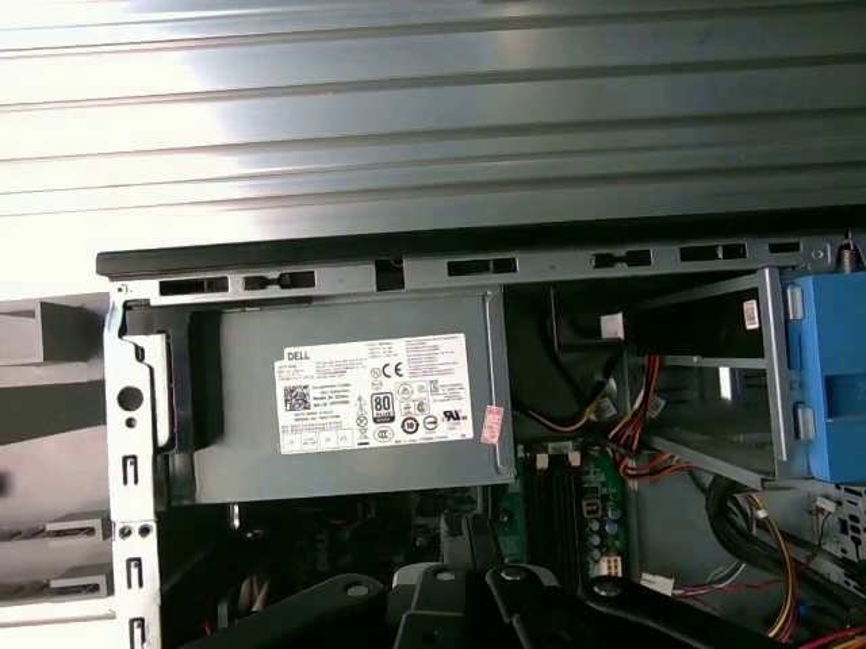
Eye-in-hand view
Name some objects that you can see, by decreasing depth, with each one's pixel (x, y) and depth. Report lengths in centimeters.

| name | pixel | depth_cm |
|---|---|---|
| black cable bundle | [544, 325] | 36.8 |
| green circuit board | [510, 517] | 35.1 |
| green circuit board | [604, 537] | 34.9 |
| black cable bundle | [742, 544] | 31.8 |
| yellow and red wire | [782, 629] | 29.9 |
| grey power supply unit | [326, 398] | 21.4 |

